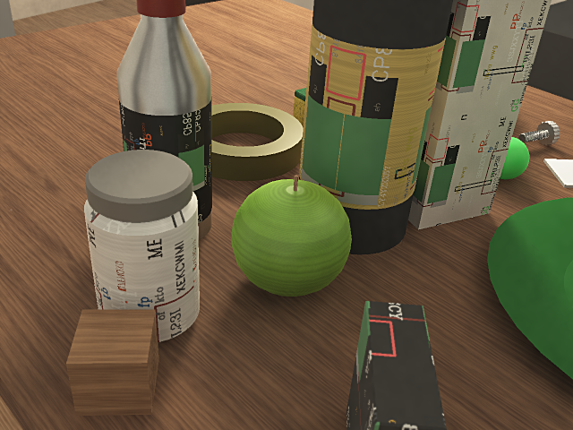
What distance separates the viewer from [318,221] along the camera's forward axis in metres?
0.38

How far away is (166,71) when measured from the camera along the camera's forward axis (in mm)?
385

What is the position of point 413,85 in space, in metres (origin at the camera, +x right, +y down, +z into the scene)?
(0.080, -0.082, 0.391)

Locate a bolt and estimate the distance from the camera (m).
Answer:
[543, 134], 0.621 m

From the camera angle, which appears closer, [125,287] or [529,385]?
[125,287]

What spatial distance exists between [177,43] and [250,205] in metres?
0.11

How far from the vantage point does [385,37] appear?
36.9 cm

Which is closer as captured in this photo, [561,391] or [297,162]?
[561,391]

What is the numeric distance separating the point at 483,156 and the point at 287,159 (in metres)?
0.17

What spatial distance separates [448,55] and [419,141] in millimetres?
60

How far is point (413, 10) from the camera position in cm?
36.2

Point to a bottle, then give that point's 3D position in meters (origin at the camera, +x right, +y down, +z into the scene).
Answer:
(168,96), at (-0.074, -0.074, 0.389)

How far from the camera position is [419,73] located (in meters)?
0.39

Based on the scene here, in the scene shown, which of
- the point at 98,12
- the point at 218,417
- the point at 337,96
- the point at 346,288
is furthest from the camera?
the point at 98,12

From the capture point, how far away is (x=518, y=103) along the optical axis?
461 mm

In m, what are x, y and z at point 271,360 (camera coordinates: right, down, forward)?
(-0.009, 0.086, 0.366)

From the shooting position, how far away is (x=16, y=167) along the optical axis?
533 mm

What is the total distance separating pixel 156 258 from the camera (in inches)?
13.06

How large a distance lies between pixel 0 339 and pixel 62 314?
1.47 inches
